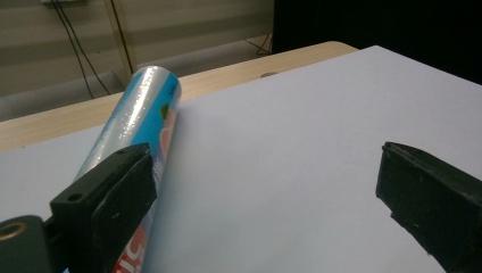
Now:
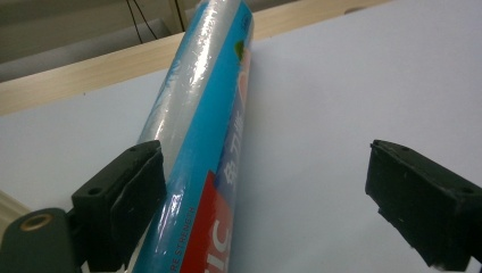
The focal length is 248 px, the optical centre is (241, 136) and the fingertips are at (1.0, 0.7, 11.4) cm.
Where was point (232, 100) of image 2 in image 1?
[154, 150]
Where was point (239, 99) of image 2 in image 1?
[160, 149]
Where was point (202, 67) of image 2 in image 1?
[131, 125]
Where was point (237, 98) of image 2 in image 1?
[158, 148]
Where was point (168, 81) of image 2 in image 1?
[103, 135]
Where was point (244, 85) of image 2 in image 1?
[167, 138]
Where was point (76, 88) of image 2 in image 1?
[16, 141]
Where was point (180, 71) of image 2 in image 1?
[113, 127]
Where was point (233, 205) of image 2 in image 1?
[148, 235]
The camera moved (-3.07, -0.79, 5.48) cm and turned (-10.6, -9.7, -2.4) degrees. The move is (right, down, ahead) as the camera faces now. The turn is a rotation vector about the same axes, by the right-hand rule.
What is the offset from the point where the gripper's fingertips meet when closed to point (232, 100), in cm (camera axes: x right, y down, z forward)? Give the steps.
Match in image 1: (154, 150)
Lens distortion: small
Corrected for the turn = (154, 150) rotated by (10.6, 9.7, 2.4) degrees = (199, 102)
Parallax in x = 199 - 232 = -33 px
Pixels from centre = 199 - 241 = -42 px
Depth = (focal length · move right - pixels from centre · move ahead) / parallax = (248 · (-3.07) - (-42) · 5.48) / (-33) = (-761.36 - (-230.16)) / (-33) = -531.2 / (-33) = 16.1 cm
Right of the camera = (x - centre x) · depth / focal length = (232 - 241) · 16.1 / 248 = -0.6 cm
Down from the camera = (y - centre y) · depth / focal length = (100 - 136) · 16.1 / 248 = -2.3 cm
Offset = (right, down, depth) - fingertips = (-0.6, -2.3, 16.1) - (1.0, 0.7, 11.4) = (-1.6, -3.0, 4.7) cm
Is that point where the fingertips would close? no
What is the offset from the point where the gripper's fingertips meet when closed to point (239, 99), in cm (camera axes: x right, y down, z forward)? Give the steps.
Match in image 1: (160, 149)
Lens distortion: small
Corrected for the turn = (160, 149) rotated by (10.6, 9.7, 2.4) degrees = (205, 101)
Parallax in x = 205 - 239 = -34 px
Pixels from centre = 205 - 241 = -36 px
Depth = (focal length · move right - pixels from centre · move ahead) / parallax = (248 · (-3.07) - (-36) · 5.48) / (-34) = (-761.36 - (-197.28)) / (-34) = -564.08 / (-34) = 16.6 cm
Right of the camera = (x - centre x) · depth / focal length = (239 - 241) · 16.6 / 248 = -0.1 cm
Down from the camera = (y - centre y) · depth / focal length = (99 - 136) · 16.6 / 248 = -2.5 cm
Offset = (right, down, depth) - fingertips = (-0.1, -2.5, 16.6) - (1.0, 0.7, 11.4) = (-1.1, -3.2, 5.2) cm
Is that point where the fingertips would close? no
